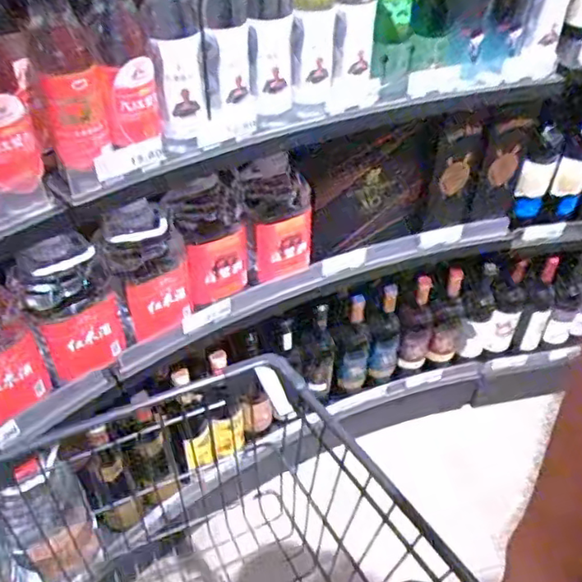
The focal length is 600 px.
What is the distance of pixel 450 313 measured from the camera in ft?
4.121

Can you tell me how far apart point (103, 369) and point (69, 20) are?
1.566ft

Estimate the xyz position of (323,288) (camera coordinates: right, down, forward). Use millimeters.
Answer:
(59, -4, 1090)

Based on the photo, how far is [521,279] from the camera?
49.26 inches

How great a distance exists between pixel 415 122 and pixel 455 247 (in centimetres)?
30.1

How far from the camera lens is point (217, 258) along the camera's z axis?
0.946m

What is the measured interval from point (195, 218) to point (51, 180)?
0.730ft

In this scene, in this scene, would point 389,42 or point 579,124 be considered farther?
point 579,124

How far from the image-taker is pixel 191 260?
0.906 meters

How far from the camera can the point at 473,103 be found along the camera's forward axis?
961 mm

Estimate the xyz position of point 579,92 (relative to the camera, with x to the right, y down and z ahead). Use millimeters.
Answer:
(485, -334, 1007)

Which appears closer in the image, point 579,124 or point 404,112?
point 404,112

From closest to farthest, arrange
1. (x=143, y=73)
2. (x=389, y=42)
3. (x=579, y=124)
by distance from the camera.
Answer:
(x=143, y=73) < (x=389, y=42) < (x=579, y=124)

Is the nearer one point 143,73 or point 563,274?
point 143,73

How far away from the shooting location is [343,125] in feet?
2.917

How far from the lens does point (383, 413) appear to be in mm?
1333

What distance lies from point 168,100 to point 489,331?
0.891 meters

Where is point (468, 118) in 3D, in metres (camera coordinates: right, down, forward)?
(0.291, -0.283, 0.982)

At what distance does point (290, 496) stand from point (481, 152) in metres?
0.662

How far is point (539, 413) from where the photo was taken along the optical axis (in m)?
1.441

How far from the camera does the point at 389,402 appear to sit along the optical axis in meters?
1.326

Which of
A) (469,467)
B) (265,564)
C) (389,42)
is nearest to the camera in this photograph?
(265,564)

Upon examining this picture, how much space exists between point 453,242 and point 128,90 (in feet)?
2.263
